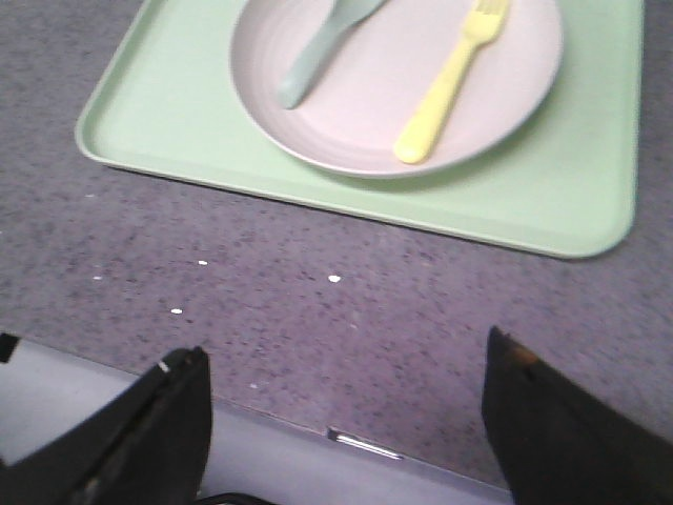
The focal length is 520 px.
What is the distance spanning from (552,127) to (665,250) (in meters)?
0.099

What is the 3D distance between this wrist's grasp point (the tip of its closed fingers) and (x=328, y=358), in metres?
0.186

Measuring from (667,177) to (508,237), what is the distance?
101 mm

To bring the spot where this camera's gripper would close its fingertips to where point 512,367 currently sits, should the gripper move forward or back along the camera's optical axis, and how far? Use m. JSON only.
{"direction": "back", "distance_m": 0.019}

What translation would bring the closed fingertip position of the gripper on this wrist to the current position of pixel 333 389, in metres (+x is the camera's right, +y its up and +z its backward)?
(-0.003, -0.052, -0.175)

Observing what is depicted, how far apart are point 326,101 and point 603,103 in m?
0.183

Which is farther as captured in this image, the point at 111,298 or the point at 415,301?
the point at 111,298

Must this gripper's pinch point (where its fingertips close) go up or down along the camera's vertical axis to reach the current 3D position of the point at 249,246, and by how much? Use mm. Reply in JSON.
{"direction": "up", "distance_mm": 28}

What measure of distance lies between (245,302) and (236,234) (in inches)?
1.93

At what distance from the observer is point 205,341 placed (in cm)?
31.7

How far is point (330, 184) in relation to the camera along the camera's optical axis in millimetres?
345

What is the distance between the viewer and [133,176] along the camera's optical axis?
1.245 feet

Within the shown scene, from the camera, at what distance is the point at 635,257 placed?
293mm

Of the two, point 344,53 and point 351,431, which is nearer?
point 351,431

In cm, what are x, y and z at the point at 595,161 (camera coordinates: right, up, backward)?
(16.0, 4.8, -31.9)

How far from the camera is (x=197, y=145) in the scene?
0.378m

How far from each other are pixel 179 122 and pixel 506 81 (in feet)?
0.778

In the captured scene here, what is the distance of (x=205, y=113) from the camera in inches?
15.34

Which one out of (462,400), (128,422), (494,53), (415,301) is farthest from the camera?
(494,53)

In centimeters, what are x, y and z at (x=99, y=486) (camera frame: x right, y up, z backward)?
(-3.1, -3.2, -6.8)

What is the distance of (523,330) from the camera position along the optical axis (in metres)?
0.286

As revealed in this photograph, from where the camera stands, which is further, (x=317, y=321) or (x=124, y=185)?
(x=124, y=185)

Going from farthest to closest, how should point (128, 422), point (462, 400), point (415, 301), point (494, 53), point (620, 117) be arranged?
point (494, 53)
point (620, 117)
point (415, 301)
point (462, 400)
point (128, 422)

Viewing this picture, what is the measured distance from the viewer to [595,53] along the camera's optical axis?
13.90 inches

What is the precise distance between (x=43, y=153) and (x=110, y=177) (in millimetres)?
67

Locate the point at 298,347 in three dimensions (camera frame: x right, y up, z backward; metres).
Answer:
(-0.021, -0.063, -0.305)

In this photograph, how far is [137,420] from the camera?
83mm
